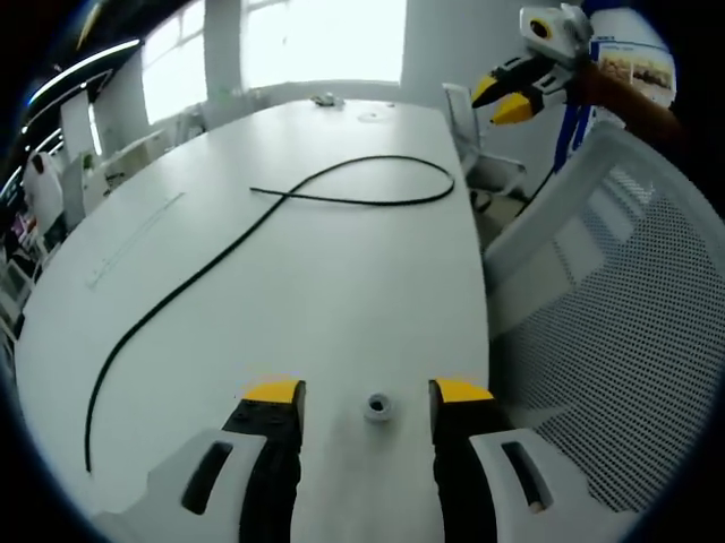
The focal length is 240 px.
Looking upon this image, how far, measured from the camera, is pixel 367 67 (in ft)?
5.04

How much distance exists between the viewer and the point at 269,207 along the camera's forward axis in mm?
333

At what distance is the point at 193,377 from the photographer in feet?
0.51

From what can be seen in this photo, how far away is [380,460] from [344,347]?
0.10 metres

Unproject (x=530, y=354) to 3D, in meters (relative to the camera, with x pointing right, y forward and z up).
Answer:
(0.150, 0.173, -0.074)

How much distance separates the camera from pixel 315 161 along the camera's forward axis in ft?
1.53

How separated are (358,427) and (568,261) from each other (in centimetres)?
22.8

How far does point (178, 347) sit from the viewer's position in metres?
0.17

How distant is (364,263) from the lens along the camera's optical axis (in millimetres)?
261

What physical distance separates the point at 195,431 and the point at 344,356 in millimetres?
148

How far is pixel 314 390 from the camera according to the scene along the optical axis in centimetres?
16.5

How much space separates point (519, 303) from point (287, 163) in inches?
19.47

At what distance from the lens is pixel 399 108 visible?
1.21 metres

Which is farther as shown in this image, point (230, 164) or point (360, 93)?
point (360, 93)

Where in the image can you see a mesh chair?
(612, 341)

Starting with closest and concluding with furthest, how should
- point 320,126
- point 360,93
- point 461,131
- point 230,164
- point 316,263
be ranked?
1. point 316,263
2. point 230,164
3. point 320,126
4. point 461,131
5. point 360,93

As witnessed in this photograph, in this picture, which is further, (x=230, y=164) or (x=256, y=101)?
(x=256, y=101)

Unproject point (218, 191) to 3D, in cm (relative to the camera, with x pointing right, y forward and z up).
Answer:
(-28.4, 37.7, 15.8)
